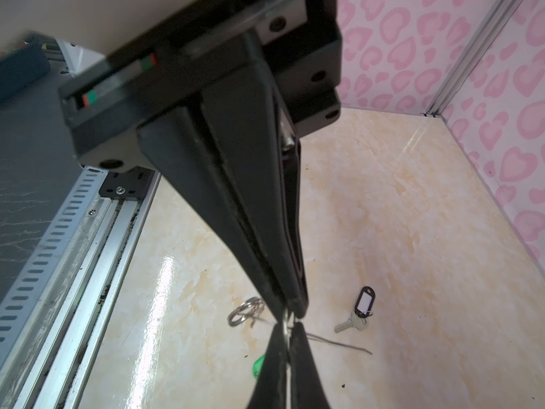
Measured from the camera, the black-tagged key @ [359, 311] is 329 mm away.
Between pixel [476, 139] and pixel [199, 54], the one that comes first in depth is pixel [199, 54].
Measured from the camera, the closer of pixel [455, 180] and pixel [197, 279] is pixel [197, 279].
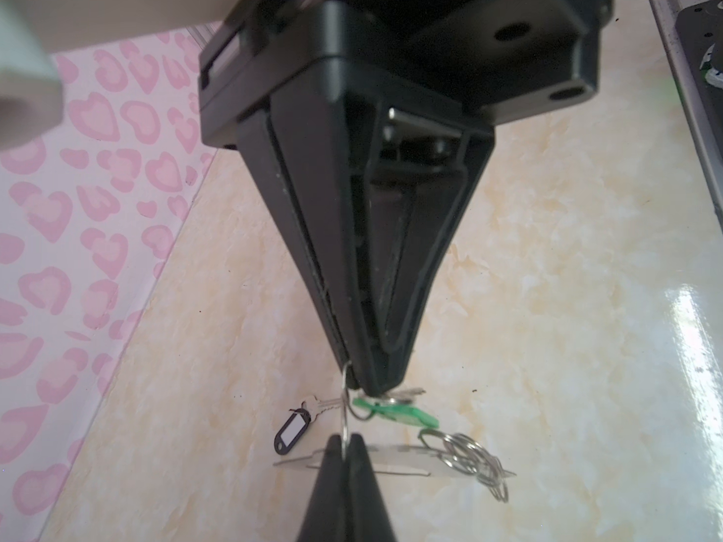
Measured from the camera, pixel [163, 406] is 429 mm away.
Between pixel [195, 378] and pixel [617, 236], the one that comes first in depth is pixel [617, 236].
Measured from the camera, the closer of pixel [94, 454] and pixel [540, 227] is pixel [540, 227].
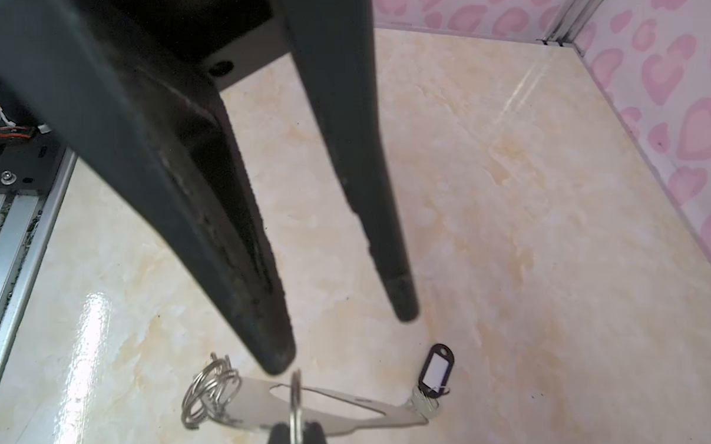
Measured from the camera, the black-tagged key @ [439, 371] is 359 mm away.
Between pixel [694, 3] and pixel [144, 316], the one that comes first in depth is pixel [144, 316].
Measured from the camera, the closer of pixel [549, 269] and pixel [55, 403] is pixel [55, 403].
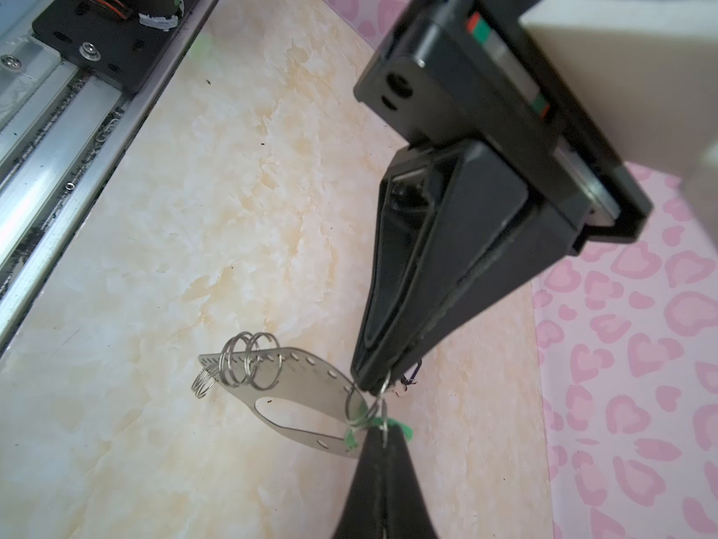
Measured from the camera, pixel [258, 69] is 384 mm away.
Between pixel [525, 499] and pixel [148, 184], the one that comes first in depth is pixel [148, 184].
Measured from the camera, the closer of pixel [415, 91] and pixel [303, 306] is pixel [415, 91].
